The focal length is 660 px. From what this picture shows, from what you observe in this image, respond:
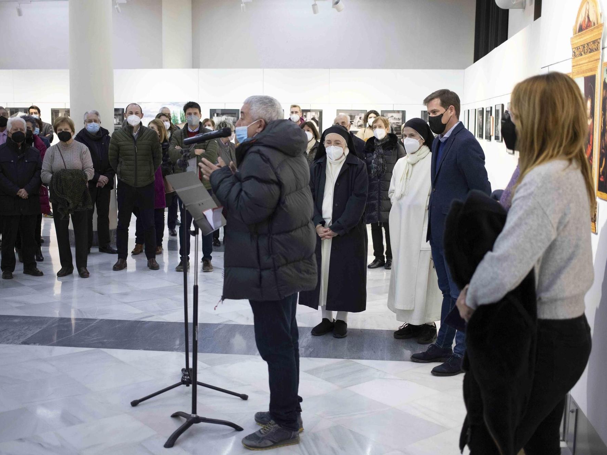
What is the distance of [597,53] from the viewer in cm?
329

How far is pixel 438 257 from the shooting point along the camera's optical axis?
16.1 feet

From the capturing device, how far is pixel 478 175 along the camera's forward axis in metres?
4.59

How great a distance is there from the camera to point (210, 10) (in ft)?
58.0

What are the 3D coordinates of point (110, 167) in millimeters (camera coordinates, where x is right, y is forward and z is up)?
(-2700, 9204, 842)

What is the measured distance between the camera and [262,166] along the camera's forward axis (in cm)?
330

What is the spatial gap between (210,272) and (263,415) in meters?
4.64

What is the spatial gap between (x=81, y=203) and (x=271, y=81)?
27.5 feet

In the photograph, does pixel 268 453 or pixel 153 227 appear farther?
pixel 153 227

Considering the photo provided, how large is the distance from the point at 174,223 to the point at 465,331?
9.33m

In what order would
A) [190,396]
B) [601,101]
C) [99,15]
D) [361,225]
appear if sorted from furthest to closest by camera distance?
[99,15], [361,225], [190,396], [601,101]

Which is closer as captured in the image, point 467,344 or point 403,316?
point 467,344

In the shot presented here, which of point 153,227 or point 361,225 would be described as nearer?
point 361,225

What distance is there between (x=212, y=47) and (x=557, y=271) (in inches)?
655

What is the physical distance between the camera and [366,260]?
18.1ft

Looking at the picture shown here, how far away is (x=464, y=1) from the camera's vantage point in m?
17.2

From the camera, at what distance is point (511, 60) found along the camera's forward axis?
10.6 m

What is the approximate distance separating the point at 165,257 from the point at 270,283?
6.28m

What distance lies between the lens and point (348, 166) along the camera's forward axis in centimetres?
539

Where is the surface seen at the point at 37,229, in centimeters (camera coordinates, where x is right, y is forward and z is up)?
(-369, 908, -2)

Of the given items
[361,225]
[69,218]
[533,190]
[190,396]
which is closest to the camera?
[533,190]

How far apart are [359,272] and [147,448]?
8.19ft

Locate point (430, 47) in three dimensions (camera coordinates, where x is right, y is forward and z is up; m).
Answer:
(3.35, 17.45, 4.74)
